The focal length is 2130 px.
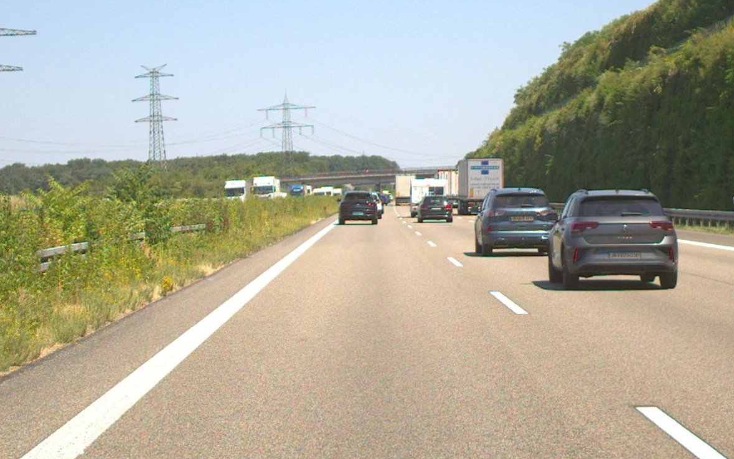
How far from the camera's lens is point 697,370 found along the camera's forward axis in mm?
17968

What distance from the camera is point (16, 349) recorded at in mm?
18809

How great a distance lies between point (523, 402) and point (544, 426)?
1560 mm

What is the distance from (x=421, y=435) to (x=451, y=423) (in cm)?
74

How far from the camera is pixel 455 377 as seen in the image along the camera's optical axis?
17456 mm

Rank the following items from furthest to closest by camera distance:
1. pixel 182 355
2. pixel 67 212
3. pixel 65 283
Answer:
pixel 67 212 → pixel 65 283 → pixel 182 355

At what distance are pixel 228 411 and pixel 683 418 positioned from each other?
10.3ft

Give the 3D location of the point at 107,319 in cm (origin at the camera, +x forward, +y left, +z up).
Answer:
(2303, 280, -96)

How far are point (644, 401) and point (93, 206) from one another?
19715 mm

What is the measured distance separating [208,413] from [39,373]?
3504 mm

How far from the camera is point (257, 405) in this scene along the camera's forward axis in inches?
599

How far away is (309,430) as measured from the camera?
13.7 m

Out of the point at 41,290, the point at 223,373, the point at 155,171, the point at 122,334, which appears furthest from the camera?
the point at 155,171

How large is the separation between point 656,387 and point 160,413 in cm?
417

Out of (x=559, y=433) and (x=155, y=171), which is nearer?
(x=559, y=433)

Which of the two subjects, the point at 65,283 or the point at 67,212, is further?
the point at 67,212

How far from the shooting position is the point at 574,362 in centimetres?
1892

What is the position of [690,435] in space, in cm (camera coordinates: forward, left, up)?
(1326, -201, -128)

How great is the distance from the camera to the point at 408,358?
19438mm

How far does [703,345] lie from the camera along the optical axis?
2061 centimetres

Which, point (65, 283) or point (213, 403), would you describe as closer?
point (213, 403)

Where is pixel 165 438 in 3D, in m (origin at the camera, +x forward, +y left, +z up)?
(13.23, 1.24, -1.28)

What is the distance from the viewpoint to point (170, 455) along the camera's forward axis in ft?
40.4
